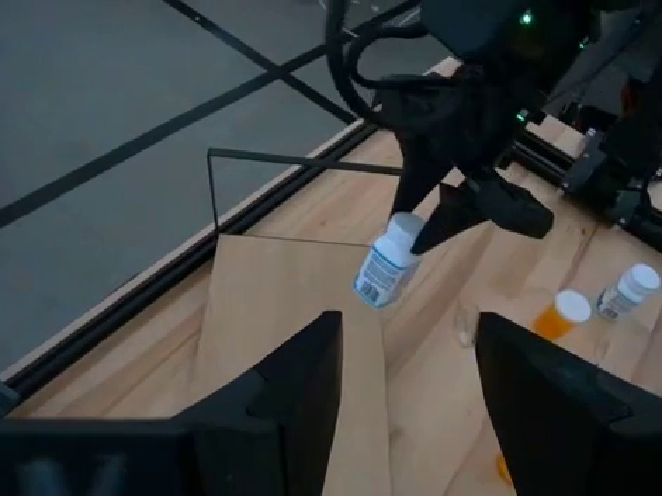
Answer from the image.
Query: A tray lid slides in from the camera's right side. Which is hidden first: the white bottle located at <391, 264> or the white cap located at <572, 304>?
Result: the white cap
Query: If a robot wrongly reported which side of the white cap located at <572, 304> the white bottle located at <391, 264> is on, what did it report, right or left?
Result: right
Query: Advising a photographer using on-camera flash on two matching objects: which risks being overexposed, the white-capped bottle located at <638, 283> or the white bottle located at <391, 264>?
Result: the white bottle
